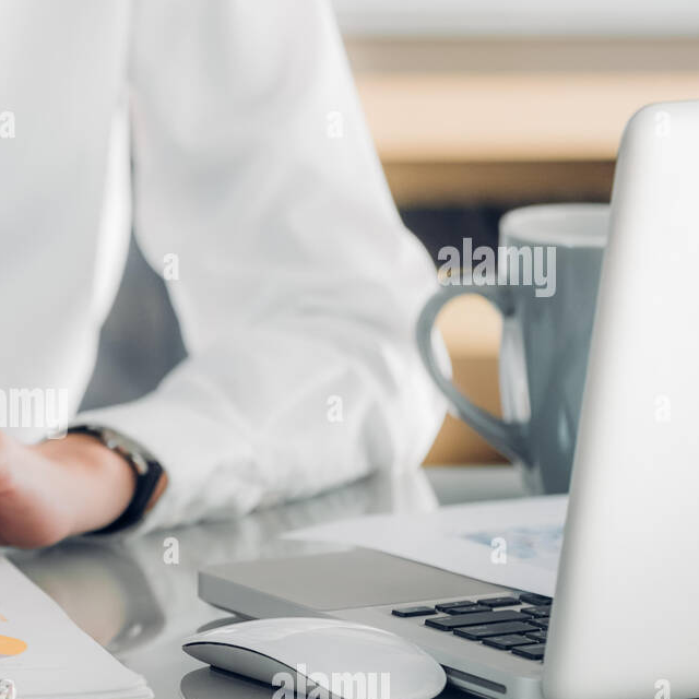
> How long is the gray coffee mug from one end to the other?
(a) 9.3 in
(b) 5.2 in
b
> Width across the gray coffee mug, please.
(a) 8.9 in
(b) 3.2 in
(c) 15.0 in
(d) 5.3 in
b
> how far away is the gray coffee mug from the camera in this shot
(a) 23.4 in
(b) 41.9 in
b
> Please report the distance between the lens and the white computer mouse.
(a) 65.1 in
(b) 137.6 in
(c) 30.8 in
(d) 291.1 in
c
